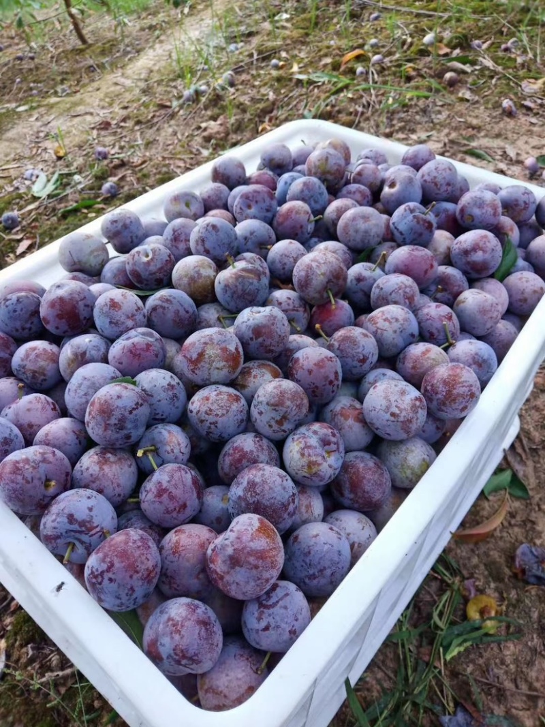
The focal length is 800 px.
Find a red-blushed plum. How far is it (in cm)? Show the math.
Location: (122, 570)
Endpoints: (102, 607), (145, 533)
Apparent size = √((145 - 102)² + (607 - 533)²) = 86 px
Physical size ≈ 5.1 cm
Distance from the camera = focal length × physical size / apparent size = 800 × 5.1 / 86 = 47.4 cm
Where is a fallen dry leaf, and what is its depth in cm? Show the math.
Location: (483, 527)
Endpoints: (461, 542), (508, 507)
Apparent size = √((508 - 461)² + (542 - 507)²) = 59 px
Physical size ≈ 5.1 cm
Distance from the camera = focal length × physical size / apparent size = 800 × 5.1 / 59 = 69.2 cm
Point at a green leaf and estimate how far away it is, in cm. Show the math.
Location: (507, 260)
Endpoints: (500, 282), (510, 238)
Apparent size = √((510 - 500)² + (282 - 238)²) = 45 px
Physical size ≈ 4.0 cm
Distance from the camera = focal length × physical size / apparent size = 800 × 4.0 / 45 = 71.1 cm
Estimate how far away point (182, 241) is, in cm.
67.0
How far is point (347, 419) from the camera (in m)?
0.57
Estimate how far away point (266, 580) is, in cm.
47.8
